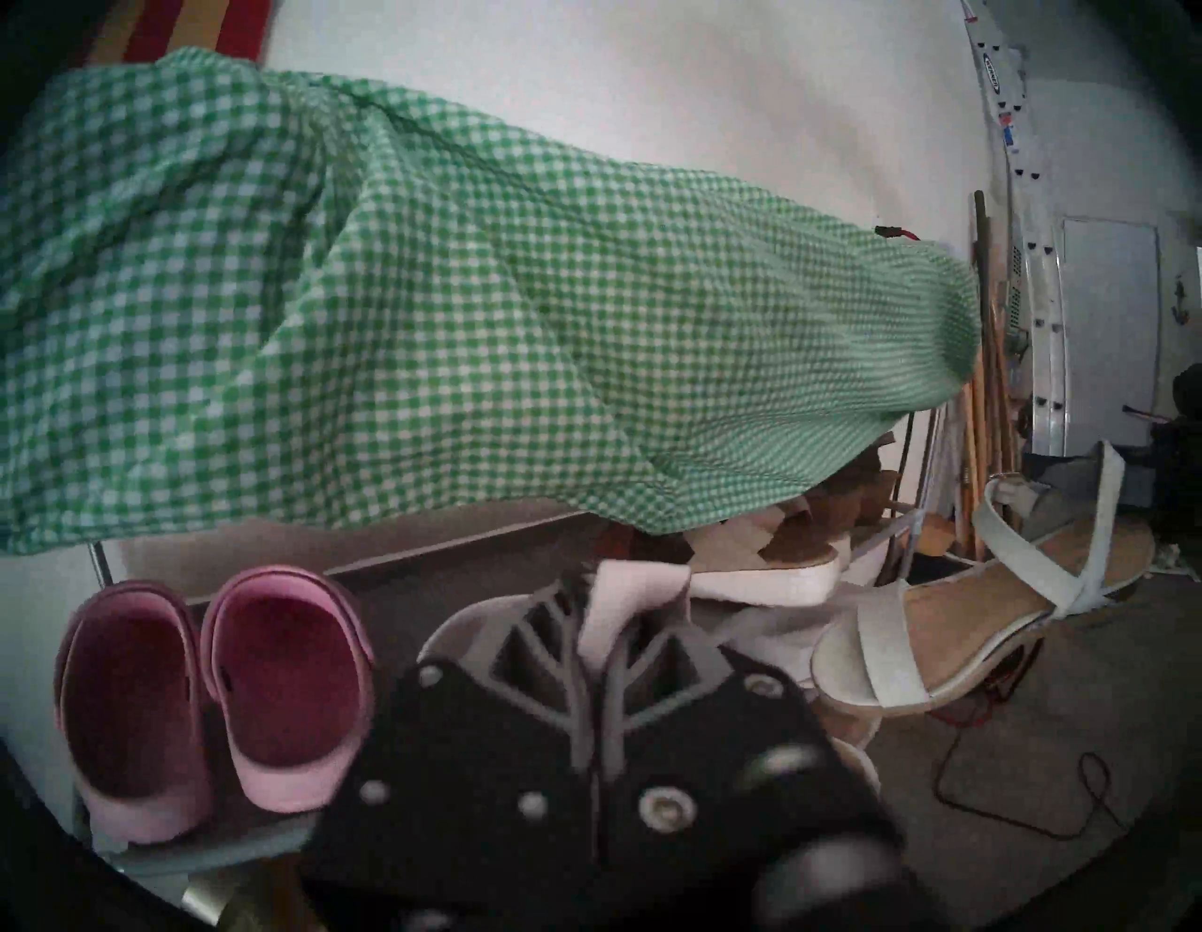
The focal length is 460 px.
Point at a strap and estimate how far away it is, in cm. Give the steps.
Location: (890, 664)
Edge pixels: (862, 651), (910, 642)
Size in pixels = √((910 − 862)² + (651 − 642)²) = 49 px
Real size ≈ 3.2 cm
Distance from the camera = focal length × real size / size in pixels = 460 × 3.2 / 49 = 30.0 cm
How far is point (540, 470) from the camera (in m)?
0.171
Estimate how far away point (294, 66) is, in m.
0.317
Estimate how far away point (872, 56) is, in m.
0.839
